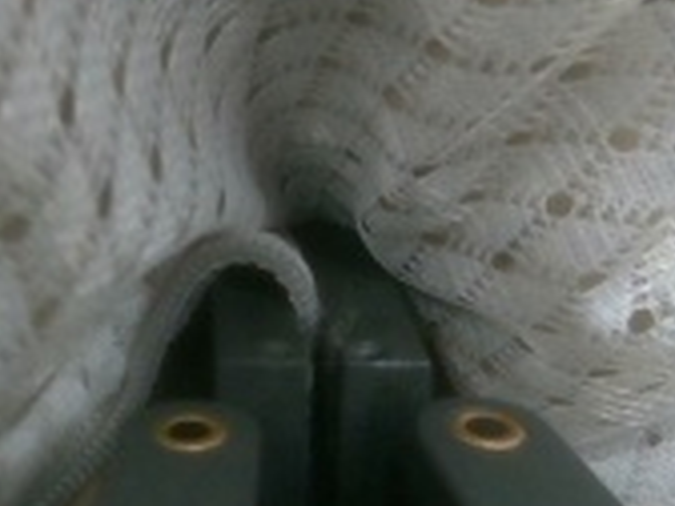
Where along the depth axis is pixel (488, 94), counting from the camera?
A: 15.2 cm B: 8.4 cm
B
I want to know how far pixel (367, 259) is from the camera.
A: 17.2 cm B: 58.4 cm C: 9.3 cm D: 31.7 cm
C
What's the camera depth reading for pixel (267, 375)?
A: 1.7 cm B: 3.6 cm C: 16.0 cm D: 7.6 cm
D
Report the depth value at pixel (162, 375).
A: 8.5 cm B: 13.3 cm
A
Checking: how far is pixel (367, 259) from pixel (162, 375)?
2.5 cm
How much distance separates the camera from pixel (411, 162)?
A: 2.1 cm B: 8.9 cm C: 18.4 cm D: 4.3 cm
B
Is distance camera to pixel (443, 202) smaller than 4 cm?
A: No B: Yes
A
